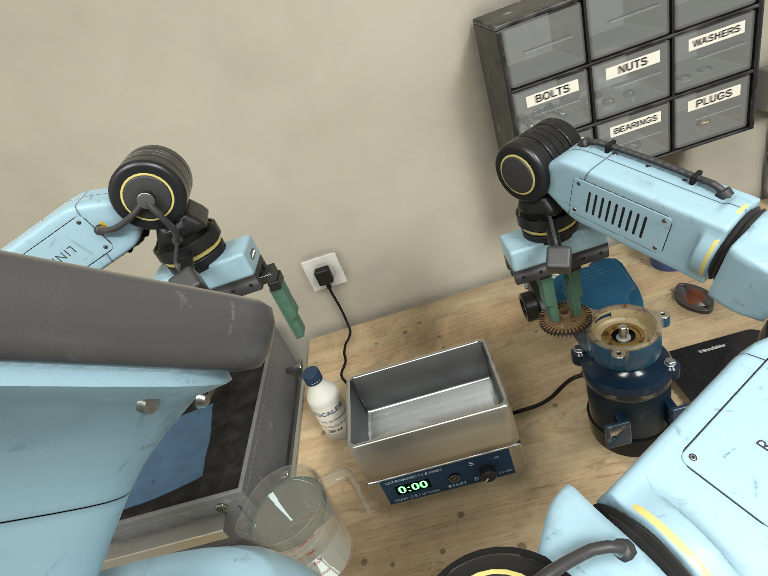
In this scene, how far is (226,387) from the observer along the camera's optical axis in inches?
42.25

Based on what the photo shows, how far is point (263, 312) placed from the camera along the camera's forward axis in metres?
0.164

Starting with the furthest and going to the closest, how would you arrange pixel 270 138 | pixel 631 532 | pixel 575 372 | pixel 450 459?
pixel 270 138, pixel 575 372, pixel 450 459, pixel 631 532

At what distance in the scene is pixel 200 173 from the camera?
0.986 m

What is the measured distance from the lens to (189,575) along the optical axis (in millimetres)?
269

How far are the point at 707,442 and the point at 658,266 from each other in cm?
84.1

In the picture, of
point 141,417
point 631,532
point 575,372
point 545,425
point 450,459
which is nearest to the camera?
point 141,417

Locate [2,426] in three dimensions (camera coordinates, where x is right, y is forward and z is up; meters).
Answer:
(-0.106, 0.135, -0.038)

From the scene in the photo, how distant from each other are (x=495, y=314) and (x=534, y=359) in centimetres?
16.8

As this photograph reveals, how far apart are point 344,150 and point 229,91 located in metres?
0.238

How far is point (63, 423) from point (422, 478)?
25.88 inches

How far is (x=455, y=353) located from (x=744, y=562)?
1.841 feet

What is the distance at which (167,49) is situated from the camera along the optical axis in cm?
86.3

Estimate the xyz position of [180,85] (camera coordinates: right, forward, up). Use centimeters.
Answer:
(-37.4, 89.6, 37.2)

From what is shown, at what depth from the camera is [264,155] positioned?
974 mm

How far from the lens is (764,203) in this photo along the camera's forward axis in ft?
3.551

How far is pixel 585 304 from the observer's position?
2.324 ft

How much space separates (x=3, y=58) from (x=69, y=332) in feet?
3.387

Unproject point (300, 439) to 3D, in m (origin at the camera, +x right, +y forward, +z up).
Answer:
(-0.164, 0.960, -0.298)

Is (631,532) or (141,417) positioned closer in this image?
(141,417)

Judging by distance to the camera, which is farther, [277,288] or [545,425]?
[545,425]

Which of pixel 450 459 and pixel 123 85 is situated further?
pixel 123 85

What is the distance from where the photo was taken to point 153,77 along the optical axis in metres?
0.886
